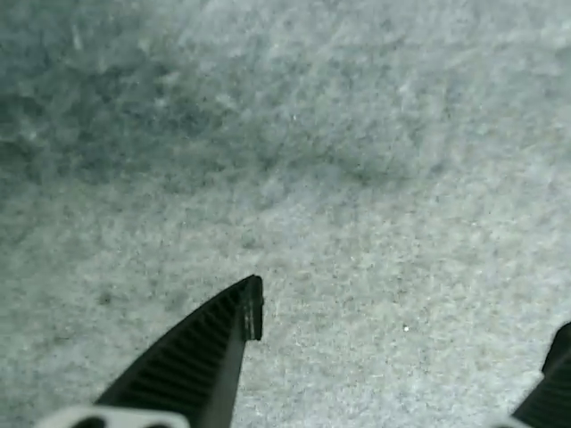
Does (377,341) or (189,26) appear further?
(377,341)

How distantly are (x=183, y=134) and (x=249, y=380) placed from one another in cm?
11.1

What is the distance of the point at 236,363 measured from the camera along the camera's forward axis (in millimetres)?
107

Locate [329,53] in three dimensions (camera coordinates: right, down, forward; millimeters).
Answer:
(12, -57, 142)

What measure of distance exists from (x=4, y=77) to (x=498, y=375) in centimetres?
23.3

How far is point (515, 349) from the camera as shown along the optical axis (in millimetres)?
178

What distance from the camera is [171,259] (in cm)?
16.3

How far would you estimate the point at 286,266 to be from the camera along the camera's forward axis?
0.164 m

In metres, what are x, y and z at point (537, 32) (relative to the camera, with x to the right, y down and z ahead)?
(0.085, -0.064, 0.142)

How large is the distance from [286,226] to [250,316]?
48 mm

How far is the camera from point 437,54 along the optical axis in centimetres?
14.3

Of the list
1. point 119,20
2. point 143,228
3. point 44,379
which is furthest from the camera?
point 44,379

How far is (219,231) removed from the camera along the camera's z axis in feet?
0.523

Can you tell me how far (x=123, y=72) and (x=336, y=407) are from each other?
16.5 cm

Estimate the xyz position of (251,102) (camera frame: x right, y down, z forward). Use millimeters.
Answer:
(-16, -41, 145)

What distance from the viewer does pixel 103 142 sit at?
148mm

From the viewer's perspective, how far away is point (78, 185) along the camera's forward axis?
6.03 inches

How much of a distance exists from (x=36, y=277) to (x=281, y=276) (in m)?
0.100

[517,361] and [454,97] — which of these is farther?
[517,361]

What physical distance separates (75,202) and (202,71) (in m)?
0.070

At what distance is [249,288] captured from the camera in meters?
0.123

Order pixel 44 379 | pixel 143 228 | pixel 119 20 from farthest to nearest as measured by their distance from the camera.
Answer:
1. pixel 44 379
2. pixel 143 228
3. pixel 119 20
